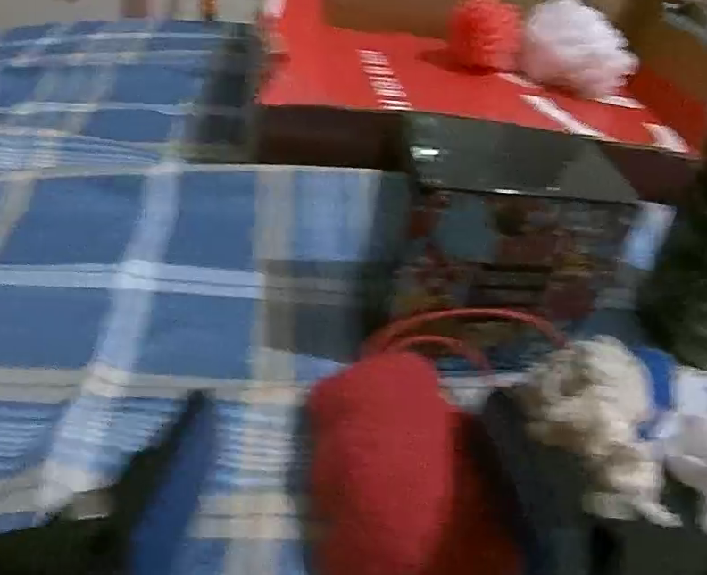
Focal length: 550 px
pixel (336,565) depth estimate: 0.108m
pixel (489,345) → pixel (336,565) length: 0.083m
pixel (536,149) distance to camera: 0.147m
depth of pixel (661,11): 0.411m
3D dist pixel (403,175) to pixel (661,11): 0.454m
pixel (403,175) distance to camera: 0.138m
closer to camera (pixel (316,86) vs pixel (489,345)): pixel (489,345)
